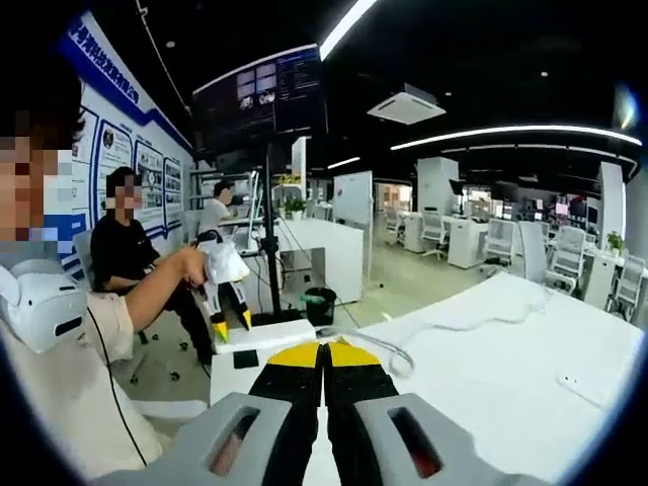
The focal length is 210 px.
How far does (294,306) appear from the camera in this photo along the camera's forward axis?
6.530ft

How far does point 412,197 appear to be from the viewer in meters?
5.005

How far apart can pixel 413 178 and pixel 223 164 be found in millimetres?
4998

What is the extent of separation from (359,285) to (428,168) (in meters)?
4.213

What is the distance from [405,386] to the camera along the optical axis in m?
0.286

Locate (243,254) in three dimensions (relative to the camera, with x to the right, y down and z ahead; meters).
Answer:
(-0.254, 0.027, 0.645)

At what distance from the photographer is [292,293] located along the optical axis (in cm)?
225.6

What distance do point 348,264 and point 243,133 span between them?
5.263 ft

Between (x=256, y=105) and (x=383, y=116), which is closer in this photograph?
(x=256, y=105)

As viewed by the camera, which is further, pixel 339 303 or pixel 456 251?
pixel 456 251

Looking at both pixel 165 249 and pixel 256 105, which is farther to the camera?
pixel 165 249

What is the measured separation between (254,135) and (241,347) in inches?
25.89

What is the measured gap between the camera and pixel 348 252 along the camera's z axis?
6.612 ft

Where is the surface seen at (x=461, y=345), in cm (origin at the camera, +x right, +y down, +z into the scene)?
(30.5, 22.1, 36.3)

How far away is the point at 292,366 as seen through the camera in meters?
0.078

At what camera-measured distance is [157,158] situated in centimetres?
211.6

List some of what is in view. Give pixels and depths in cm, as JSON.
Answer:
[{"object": "strip", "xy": [268, 339], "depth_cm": 41.2}]

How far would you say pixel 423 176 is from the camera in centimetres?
488.0
